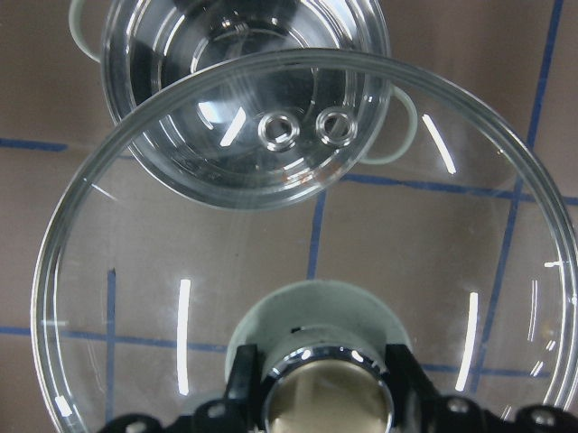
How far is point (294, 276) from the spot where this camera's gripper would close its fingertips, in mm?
363

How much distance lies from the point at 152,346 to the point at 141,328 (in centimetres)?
2.7

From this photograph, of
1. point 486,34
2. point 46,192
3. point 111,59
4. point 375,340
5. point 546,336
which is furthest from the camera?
point 546,336

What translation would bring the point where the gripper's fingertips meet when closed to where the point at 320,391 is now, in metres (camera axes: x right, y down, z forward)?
(-0.003, -0.003, -0.029)

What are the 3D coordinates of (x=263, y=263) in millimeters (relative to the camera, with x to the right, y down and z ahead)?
(-34, 59, 519)

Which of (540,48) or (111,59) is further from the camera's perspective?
(540,48)

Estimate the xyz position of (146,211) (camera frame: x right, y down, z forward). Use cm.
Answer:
(-16.7, -0.6, 48.8)

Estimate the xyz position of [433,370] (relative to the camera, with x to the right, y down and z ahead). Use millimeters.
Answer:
(188, 202, 552)

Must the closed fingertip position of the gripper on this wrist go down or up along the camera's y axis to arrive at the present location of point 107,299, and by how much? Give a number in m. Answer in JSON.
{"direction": "down", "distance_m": 0.045}

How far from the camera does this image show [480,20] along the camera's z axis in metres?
0.464

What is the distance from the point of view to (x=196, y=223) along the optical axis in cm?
49.7

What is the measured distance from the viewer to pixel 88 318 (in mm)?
520

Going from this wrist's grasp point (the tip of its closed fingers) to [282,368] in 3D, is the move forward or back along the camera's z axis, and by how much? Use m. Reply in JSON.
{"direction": "back", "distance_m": 0.028}

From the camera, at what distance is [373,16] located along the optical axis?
0.350 metres

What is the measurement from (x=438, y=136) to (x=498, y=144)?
309 millimetres

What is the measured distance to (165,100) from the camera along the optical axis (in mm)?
177

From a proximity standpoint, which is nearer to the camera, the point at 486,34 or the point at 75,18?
the point at 75,18

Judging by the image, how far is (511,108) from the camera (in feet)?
1.587

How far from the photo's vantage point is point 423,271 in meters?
0.524

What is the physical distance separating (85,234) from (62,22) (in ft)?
0.783

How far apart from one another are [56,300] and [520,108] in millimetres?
501

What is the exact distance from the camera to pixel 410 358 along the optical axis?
0.458 ft

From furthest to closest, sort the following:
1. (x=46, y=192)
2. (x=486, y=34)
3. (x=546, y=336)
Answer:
(x=546, y=336) → (x=46, y=192) → (x=486, y=34)

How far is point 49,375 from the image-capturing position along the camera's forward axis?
18.3 cm

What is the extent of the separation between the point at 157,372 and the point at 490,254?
44.0 cm

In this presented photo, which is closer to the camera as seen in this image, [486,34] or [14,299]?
[486,34]

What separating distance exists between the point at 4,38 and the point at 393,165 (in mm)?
462
